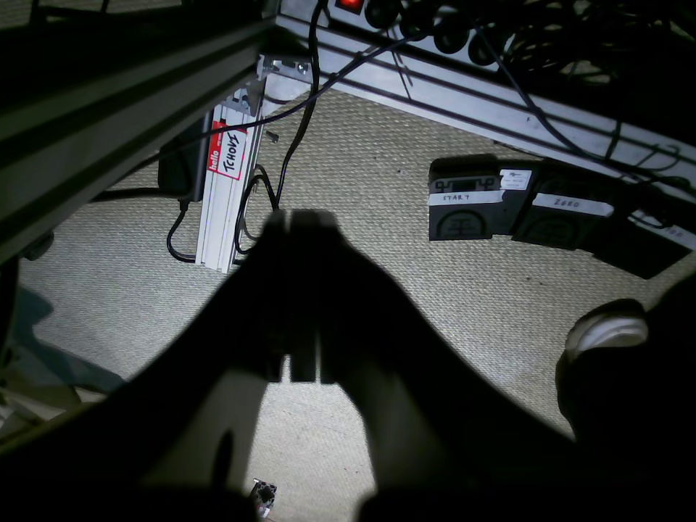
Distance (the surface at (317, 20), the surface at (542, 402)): 804mm
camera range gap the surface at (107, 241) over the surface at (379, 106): 186mm
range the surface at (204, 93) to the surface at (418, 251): 443mm
